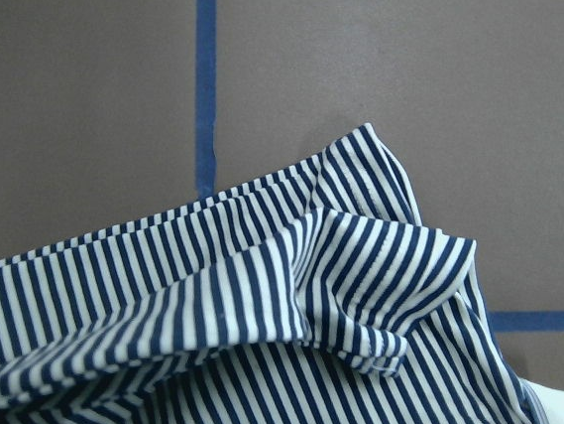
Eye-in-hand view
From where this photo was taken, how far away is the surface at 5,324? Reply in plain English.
The range from the camera to the surface at 5,324 is 0.189 metres.
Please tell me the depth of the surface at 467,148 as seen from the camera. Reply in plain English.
The surface at 467,148 lies at roughly 0.236 metres from the camera.
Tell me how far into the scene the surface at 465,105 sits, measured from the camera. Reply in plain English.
The surface at 465,105 appears at a camera distance of 0.240 metres.
